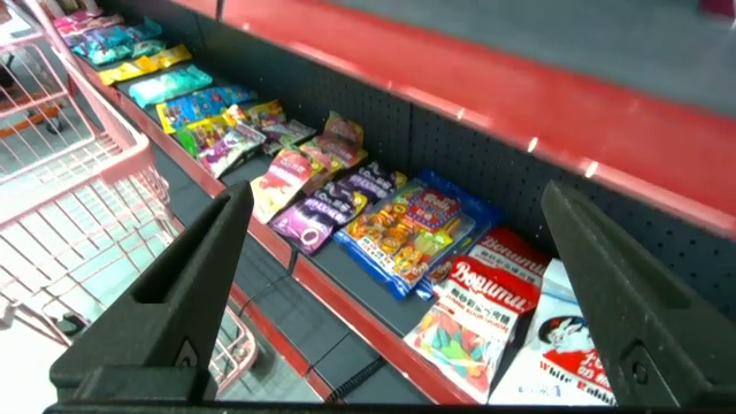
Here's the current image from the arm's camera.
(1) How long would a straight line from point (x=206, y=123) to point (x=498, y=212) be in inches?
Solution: 28.2 inches
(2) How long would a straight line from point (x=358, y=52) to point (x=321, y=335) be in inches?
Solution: 33.1 inches
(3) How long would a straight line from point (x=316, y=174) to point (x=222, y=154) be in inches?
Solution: 9.4 inches
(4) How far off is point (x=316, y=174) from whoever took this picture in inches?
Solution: 29.6 inches
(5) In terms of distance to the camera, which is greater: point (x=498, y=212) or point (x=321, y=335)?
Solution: point (x=321, y=335)
